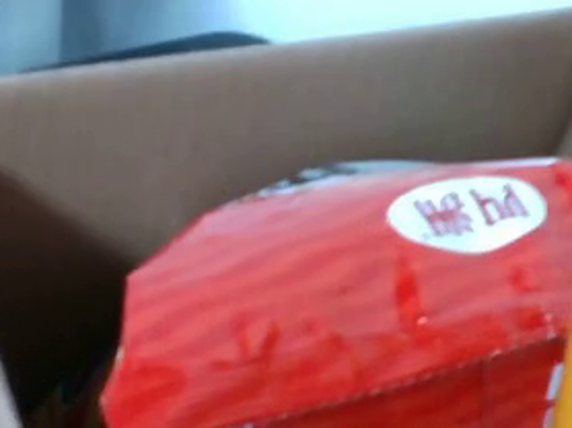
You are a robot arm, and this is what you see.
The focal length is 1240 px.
Pixel <307, 346> lies at roughly 11.2 in from the camera.
The distance from the camera to the red bag @ <354, 307> comes out to 11.3 in.
Out of pixel <385, 110> and pixel <352, 418>, the one further from the camera is pixel <385, 110>.
The distance from the camera to pixel <426, 97> is 16.2 in.
